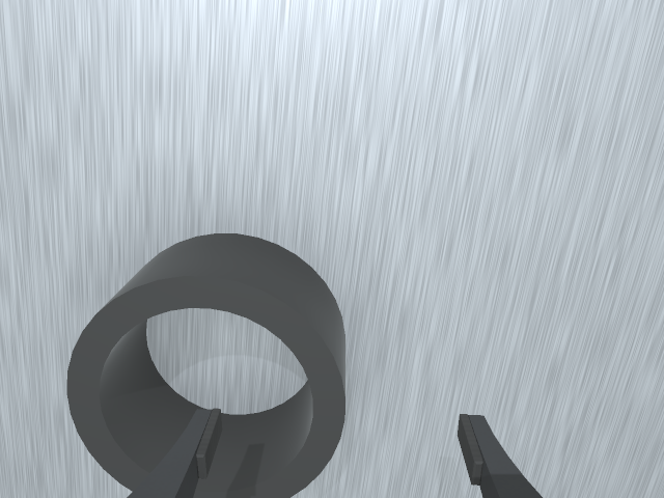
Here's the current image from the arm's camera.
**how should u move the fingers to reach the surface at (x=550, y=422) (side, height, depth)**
9.6 centimetres right, 6.0 centimetres down, 7.7 centimetres forward

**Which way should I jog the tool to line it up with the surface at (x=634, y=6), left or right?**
right

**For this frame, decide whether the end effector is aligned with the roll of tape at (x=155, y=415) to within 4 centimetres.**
no

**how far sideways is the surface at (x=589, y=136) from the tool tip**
9.4 centimetres right

